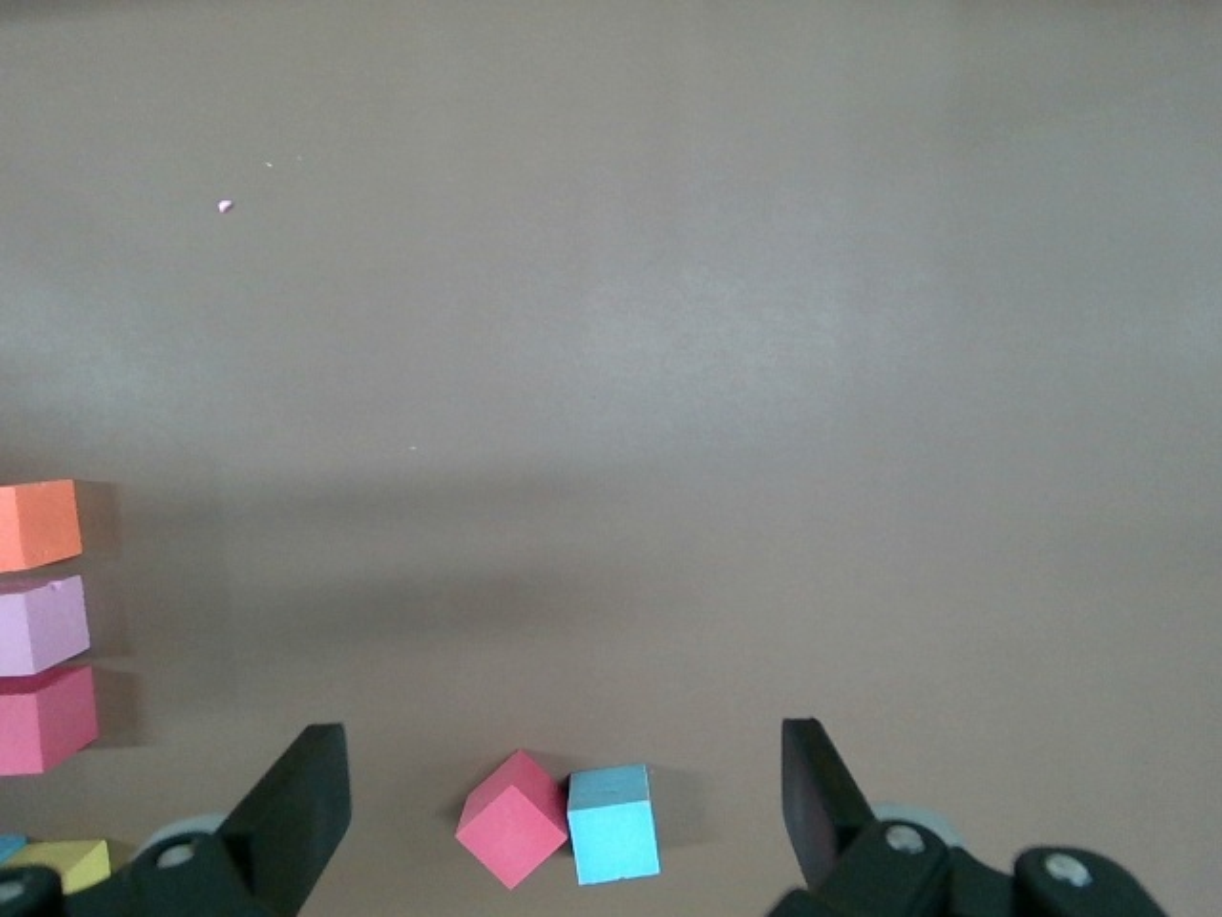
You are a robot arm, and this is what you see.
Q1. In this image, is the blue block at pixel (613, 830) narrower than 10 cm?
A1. yes

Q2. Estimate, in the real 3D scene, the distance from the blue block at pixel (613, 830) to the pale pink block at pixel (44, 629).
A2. 44.2 cm

